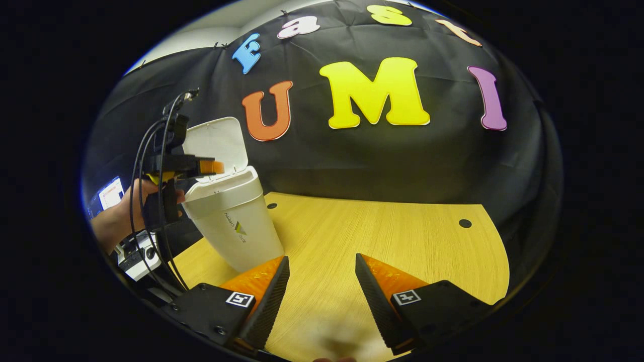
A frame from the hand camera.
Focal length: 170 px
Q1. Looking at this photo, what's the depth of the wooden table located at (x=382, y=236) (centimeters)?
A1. 46.3

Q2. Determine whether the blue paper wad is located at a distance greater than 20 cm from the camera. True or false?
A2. Not in view

